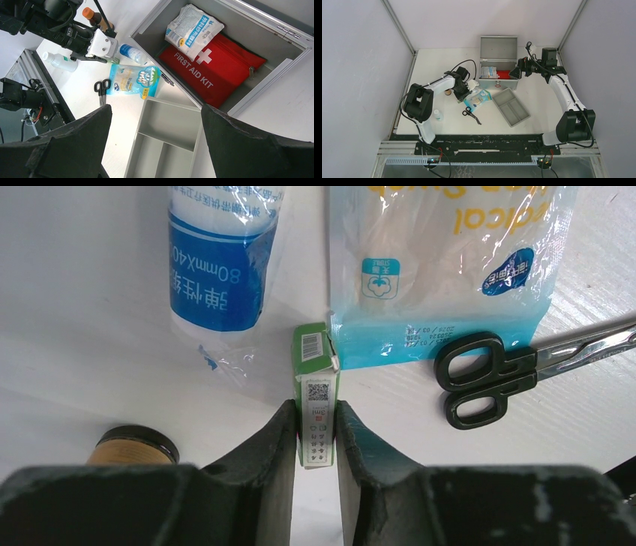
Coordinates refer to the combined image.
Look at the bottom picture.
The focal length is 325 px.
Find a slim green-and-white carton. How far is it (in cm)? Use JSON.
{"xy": [316, 373], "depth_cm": 11.9}
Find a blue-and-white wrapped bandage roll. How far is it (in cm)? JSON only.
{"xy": [218, 261], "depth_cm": 9.5}
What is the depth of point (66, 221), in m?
0.116
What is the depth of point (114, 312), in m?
0.138
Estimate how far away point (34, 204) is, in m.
0.113
